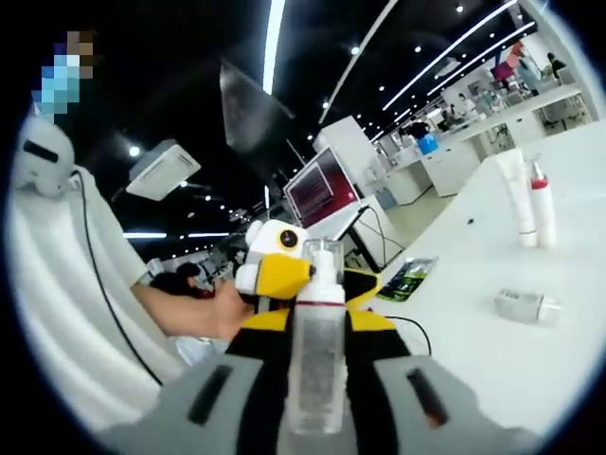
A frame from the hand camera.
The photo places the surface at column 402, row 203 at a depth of 3.90 m.
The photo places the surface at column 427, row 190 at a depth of 3.71 m.
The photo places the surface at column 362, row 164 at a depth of 4.59 m.
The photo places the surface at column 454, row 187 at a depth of 2.49 m.
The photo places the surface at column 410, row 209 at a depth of 3.43 m.
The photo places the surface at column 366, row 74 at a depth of 3.30 m.
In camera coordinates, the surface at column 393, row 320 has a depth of 0.34 m.
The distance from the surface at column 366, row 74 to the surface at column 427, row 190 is 2.83 m.
